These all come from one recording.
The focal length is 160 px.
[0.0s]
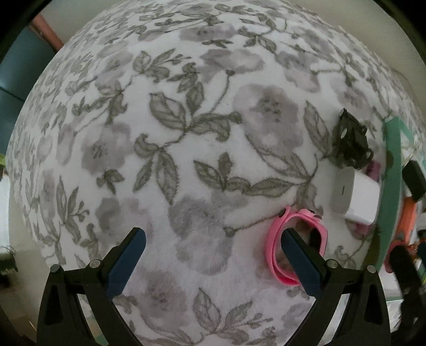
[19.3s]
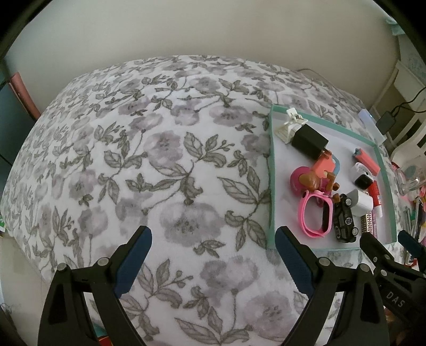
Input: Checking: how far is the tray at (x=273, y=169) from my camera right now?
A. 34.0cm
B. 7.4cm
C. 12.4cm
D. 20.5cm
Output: D. 20.5cm
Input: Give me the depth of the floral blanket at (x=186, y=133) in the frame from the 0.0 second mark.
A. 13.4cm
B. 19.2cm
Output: A. 13.4cm
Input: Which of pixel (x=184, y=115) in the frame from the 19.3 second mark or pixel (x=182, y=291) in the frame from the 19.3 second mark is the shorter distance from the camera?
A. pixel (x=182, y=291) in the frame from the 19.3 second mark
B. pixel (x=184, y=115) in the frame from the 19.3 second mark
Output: A. pixel (x=182, y=291) in the frame from the 19.3 second mark
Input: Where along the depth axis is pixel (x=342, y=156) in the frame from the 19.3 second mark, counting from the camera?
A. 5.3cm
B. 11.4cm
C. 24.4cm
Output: C. 24.4cm
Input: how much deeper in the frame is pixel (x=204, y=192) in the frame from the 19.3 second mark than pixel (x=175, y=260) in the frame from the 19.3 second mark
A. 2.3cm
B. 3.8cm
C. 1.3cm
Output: B. 3.8cm
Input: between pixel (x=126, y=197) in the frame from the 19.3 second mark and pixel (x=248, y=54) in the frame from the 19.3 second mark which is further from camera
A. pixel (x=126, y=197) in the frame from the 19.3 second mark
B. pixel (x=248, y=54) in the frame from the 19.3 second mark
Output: B. pixel (x=248, y=54) in the frame from the 19.3 second mark
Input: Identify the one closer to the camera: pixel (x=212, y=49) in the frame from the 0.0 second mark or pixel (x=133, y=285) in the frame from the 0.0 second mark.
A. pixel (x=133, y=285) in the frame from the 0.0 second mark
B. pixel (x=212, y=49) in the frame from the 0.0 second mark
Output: A. pixel (x=133, y=285) in the frame from the 0.0 second mark
